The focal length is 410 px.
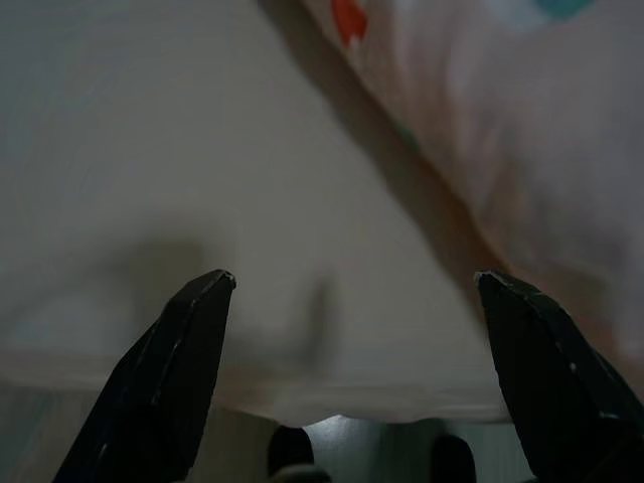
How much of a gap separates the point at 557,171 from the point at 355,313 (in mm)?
140

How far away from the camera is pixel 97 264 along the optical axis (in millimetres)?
241

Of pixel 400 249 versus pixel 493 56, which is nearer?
pixel 493 56

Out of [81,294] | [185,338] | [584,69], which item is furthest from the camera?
[81,294]

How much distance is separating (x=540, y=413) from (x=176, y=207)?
231 mm

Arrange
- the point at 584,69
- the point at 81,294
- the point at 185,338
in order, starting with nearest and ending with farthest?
1. the point at 185,338
2. the point at 584,69
3. the point at 81,294

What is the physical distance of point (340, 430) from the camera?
0.718 m

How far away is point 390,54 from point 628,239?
0.147 metres

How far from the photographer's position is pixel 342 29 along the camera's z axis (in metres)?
0.263

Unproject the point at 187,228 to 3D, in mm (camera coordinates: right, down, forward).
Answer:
(-86, -7, 256)

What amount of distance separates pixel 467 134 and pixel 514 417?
14.3cm

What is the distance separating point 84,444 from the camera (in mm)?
63

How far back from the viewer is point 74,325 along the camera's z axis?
0.761ft

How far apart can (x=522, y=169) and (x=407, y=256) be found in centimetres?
10.6

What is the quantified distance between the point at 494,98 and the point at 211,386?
0.532ft

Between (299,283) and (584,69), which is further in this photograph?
(299,283)

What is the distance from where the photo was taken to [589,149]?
0.155 meters

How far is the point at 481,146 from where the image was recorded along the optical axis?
19.6 cm

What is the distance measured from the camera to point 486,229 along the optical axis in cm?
23.2

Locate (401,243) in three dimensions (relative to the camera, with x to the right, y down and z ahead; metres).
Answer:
(0.051, 0.001, 0.274)

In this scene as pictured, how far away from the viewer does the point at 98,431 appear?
6.4 centimetres

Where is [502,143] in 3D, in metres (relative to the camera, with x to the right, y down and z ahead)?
(0.079, -0.043, 0.183)

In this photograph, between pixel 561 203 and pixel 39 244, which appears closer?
pixel 561 203
